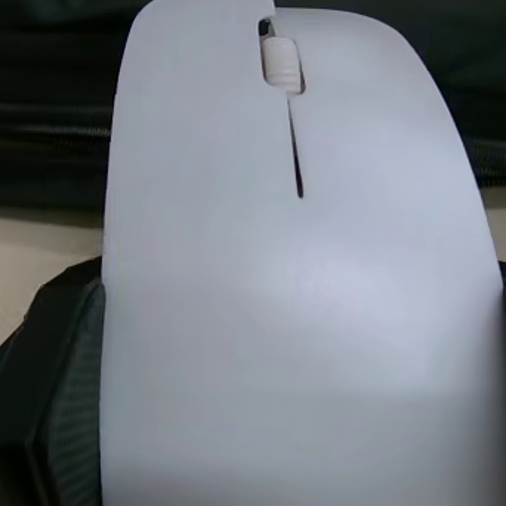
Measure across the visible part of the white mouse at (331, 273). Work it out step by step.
Real span ~ 5.6 cm
Opposite edges: (102, 273), (499, 273)
Span in the image = 499 - 102 = 397 px
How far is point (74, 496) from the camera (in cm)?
6.3
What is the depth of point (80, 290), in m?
0.076
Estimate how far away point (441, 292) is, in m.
0.079
